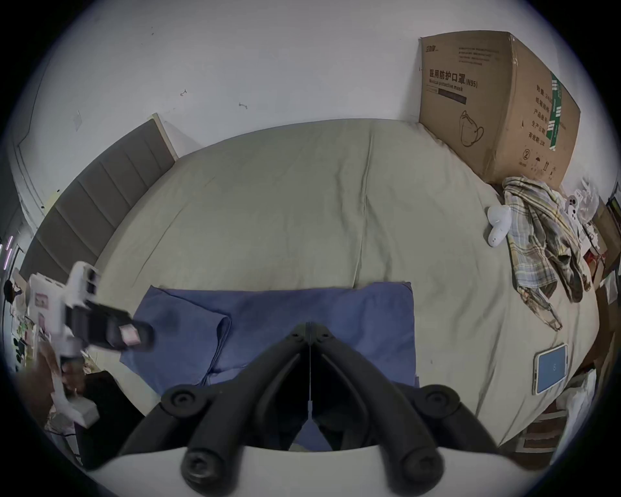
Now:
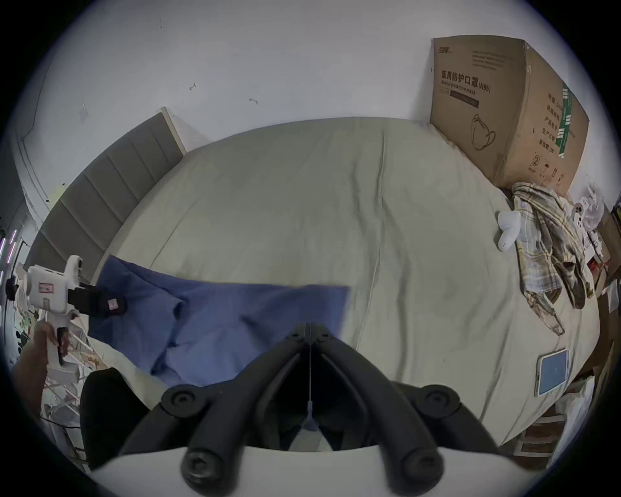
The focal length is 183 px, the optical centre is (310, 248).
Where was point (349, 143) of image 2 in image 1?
[336, 144]
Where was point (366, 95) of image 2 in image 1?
[354, 97]
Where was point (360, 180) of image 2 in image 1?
[344, 181]
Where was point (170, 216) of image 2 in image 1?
[160, 222]
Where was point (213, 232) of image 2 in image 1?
[200, 236]
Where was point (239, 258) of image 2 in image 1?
[223, 261]
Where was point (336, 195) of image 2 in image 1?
[320, 196]
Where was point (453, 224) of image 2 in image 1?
[440, 220]
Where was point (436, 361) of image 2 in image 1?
[423, 362]
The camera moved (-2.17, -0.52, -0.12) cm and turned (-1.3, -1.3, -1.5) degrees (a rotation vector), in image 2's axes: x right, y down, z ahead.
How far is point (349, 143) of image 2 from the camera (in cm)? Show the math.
In image 1: (336, 144)
Lens distortion: too large to triangulate
Depth ≈ 53.1 cm
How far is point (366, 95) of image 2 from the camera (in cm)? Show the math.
In image 1: (354, 97)
Lens distortion: too large to triangulate
Depth ≈ 66.2 cm
